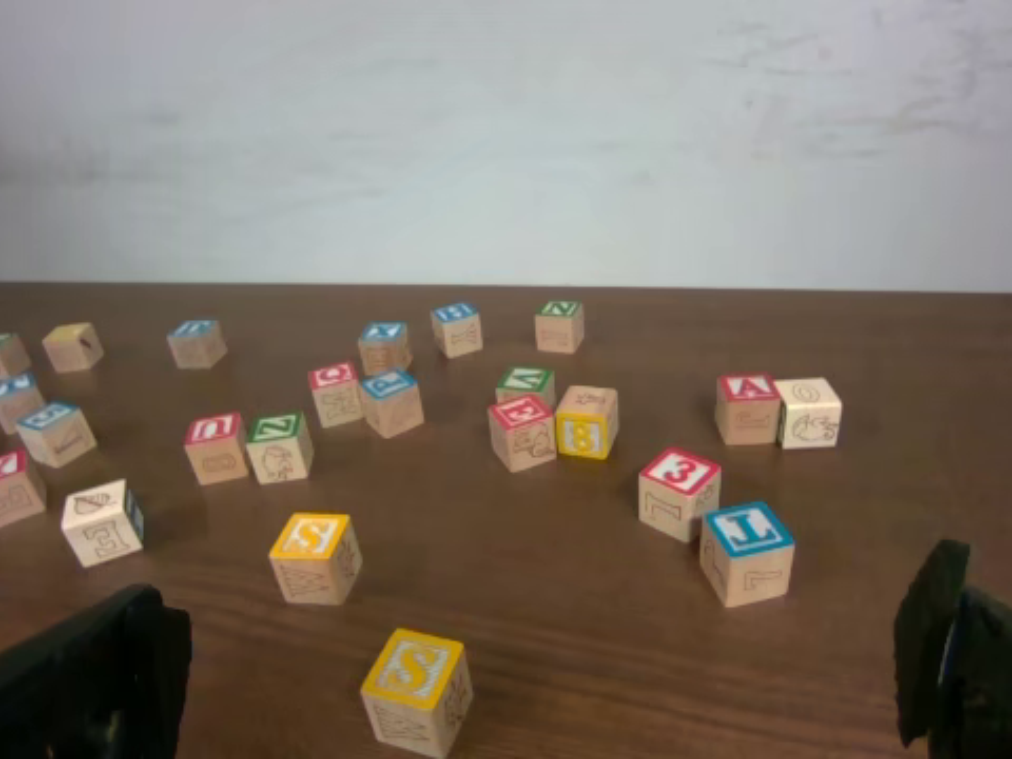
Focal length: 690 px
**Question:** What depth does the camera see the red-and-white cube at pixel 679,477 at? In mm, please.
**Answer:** 338 mm

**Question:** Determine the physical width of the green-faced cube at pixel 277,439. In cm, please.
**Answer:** 3.5 cm

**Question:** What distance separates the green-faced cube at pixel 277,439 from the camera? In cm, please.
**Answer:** 40.6 cm

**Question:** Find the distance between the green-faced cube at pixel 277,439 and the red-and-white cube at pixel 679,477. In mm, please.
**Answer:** 232 mm

